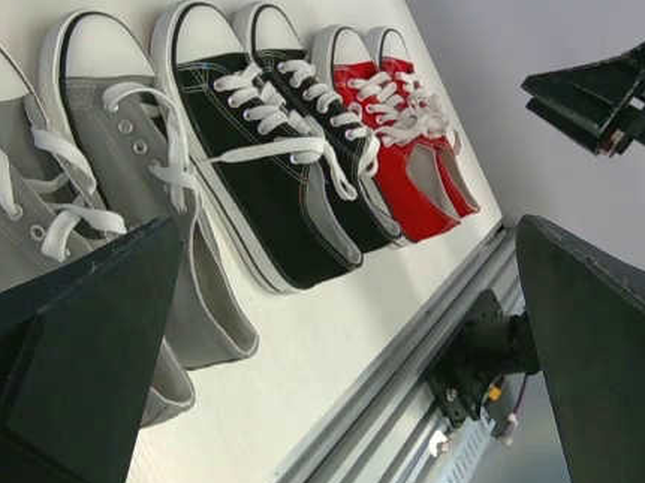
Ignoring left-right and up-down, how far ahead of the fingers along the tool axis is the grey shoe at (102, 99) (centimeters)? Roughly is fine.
18 centimeters

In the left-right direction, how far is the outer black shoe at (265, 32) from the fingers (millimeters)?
73 millimeters left

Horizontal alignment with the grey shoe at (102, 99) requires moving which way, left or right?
left

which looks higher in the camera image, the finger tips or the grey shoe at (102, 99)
the grey shoe at (102, 99)

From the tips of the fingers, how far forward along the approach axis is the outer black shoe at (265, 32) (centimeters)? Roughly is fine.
35 centimeters

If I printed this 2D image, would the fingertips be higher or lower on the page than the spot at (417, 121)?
lower

